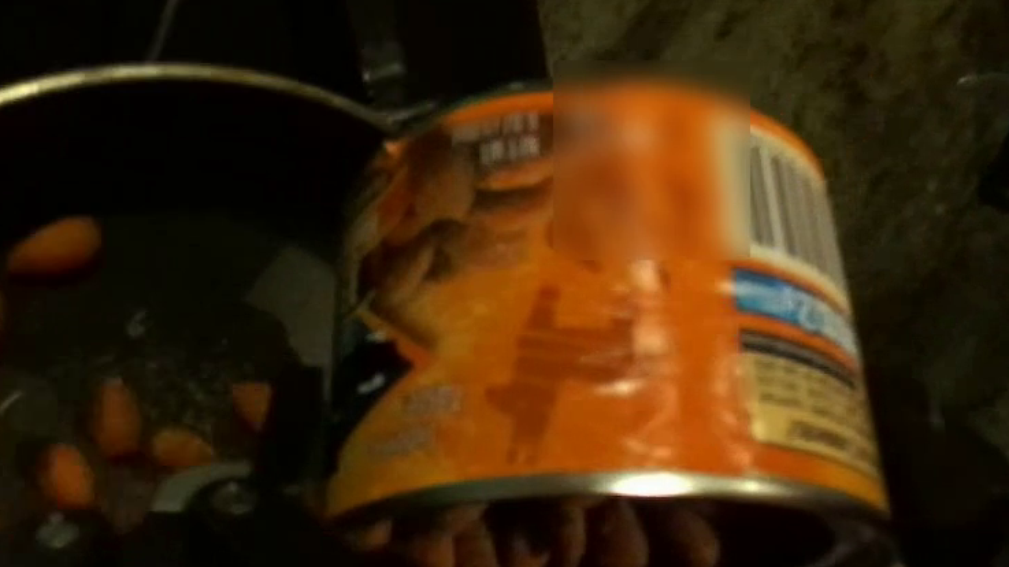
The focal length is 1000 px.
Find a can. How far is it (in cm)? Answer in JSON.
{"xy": [601, 351], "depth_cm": 12.4}
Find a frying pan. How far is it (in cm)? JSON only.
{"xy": [212, 155], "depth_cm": 22.5}
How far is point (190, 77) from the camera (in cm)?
19.5
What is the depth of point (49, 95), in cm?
18.5
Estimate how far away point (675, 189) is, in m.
0.13
